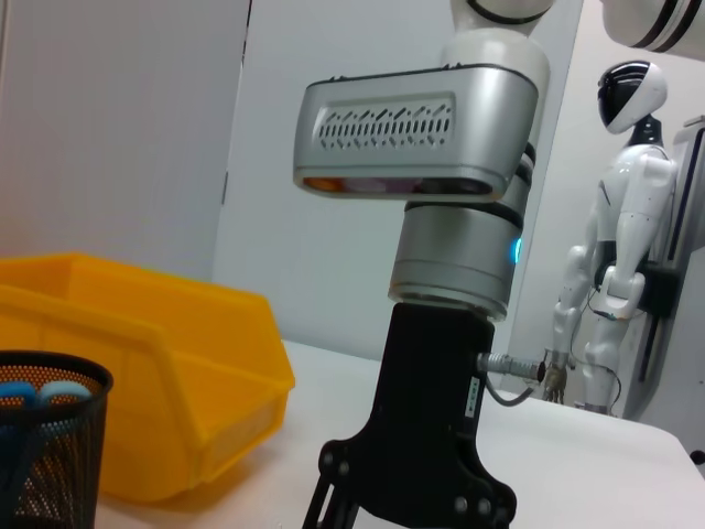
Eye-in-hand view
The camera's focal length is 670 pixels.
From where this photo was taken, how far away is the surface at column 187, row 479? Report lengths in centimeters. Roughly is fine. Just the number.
40
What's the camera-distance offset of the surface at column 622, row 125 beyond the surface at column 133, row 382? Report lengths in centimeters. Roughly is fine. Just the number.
165
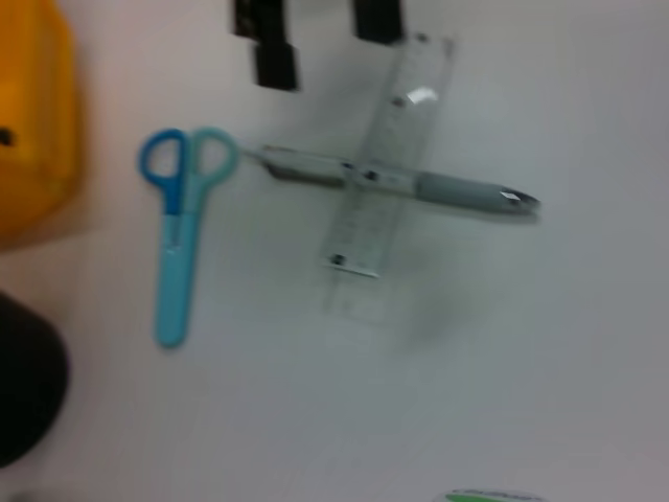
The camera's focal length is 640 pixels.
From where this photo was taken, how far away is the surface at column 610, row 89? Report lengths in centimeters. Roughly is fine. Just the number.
31
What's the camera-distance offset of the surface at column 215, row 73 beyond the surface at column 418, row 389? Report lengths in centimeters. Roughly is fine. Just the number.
10
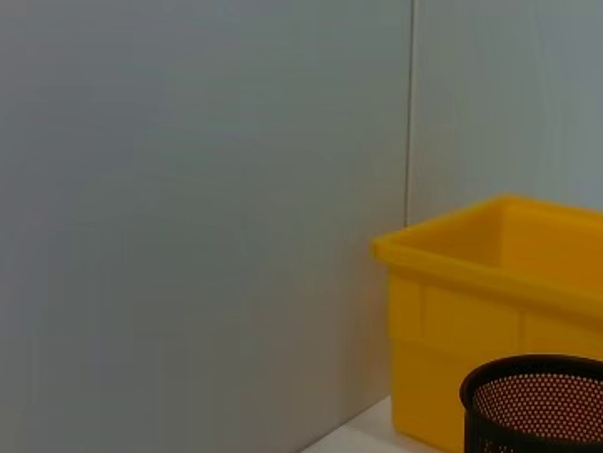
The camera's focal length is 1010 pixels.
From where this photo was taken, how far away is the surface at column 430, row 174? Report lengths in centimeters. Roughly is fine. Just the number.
65
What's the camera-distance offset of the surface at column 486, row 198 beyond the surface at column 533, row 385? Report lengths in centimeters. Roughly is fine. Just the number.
26
